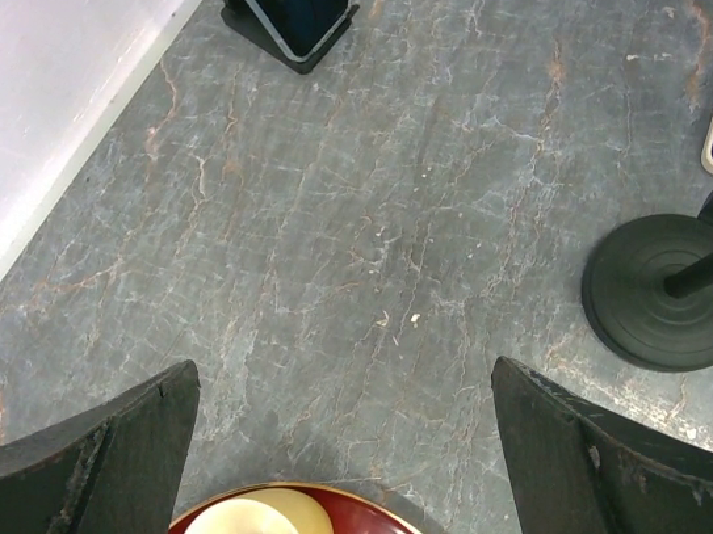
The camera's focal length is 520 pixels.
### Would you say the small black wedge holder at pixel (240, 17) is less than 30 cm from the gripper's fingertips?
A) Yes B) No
B

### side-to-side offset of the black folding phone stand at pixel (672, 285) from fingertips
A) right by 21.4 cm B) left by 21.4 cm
A

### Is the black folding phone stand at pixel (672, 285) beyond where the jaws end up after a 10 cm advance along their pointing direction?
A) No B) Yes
B

